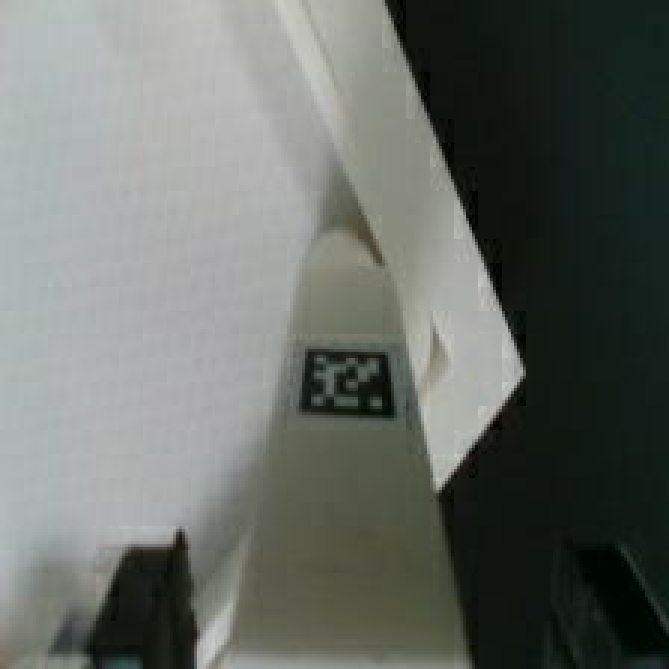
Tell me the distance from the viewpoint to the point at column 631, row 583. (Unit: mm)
76 mm
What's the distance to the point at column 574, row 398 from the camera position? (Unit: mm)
205 mm
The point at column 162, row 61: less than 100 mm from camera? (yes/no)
no
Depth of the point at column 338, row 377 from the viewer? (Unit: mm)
108 mm
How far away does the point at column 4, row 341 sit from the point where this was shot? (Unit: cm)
18.1 cm
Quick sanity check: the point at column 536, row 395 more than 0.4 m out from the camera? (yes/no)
no
